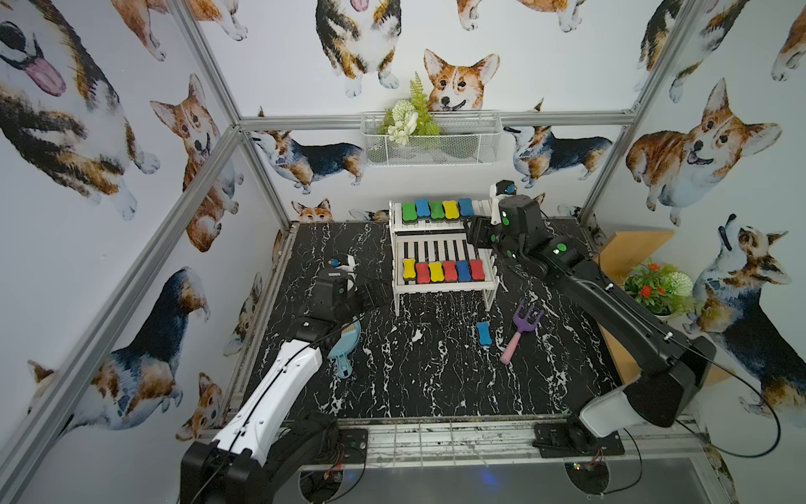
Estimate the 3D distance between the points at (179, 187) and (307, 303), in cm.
43.8
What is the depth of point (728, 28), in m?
0.687
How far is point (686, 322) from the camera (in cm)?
81.0
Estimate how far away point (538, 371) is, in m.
0.868
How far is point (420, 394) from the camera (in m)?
0.834
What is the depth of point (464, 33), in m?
0.792
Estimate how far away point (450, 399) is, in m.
0.825
